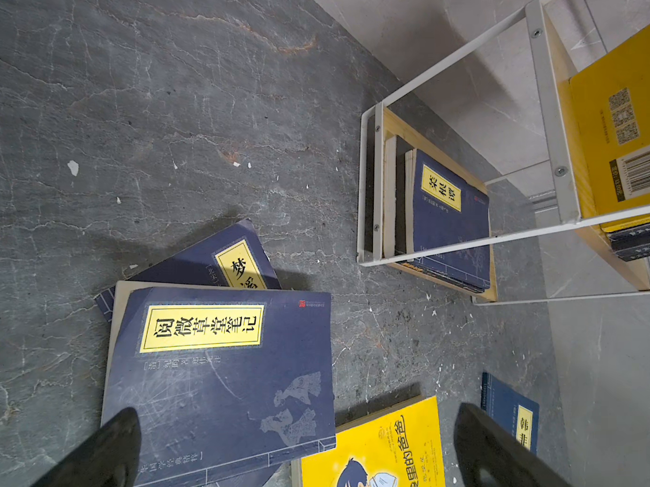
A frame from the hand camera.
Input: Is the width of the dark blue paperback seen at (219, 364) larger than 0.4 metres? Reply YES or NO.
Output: NO
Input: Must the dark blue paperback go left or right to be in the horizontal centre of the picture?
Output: right
